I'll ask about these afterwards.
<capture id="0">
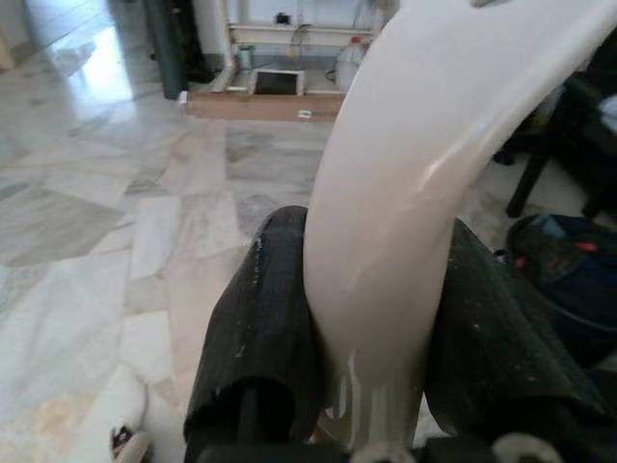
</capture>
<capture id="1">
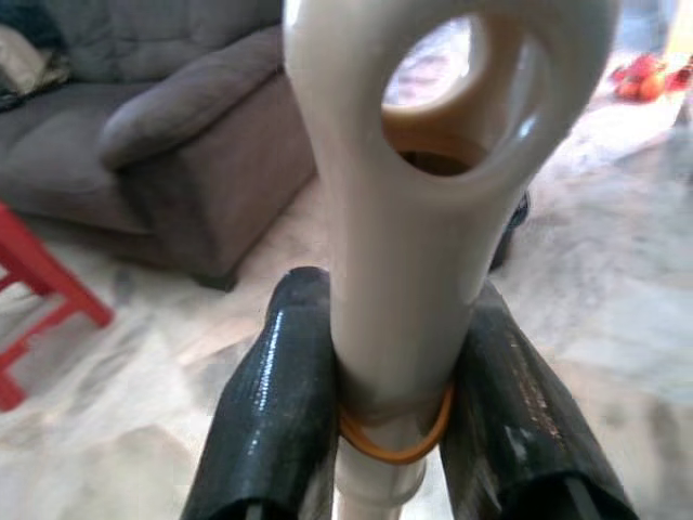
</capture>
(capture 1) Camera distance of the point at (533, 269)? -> ~1099 mm
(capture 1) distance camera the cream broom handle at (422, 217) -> ~73 mm
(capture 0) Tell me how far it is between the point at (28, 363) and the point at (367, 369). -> ~1048 mm
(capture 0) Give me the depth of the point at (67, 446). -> ~743 mm
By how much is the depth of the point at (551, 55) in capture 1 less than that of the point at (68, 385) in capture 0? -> 764 mm
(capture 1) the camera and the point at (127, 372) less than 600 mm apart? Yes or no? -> No
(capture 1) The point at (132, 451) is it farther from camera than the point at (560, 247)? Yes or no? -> No
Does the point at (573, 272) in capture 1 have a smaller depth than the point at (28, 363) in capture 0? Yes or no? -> No
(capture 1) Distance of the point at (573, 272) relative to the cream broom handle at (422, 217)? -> ~1129 mm
